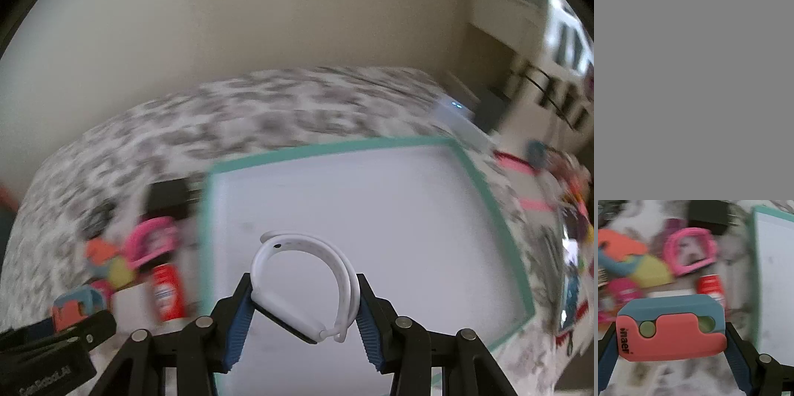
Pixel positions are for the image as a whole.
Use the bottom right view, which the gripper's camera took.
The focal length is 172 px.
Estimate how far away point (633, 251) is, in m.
0.18
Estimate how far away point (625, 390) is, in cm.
16.4
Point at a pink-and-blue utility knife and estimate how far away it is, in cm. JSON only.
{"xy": [674, 334], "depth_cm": 9.9}
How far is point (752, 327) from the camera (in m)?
0.18
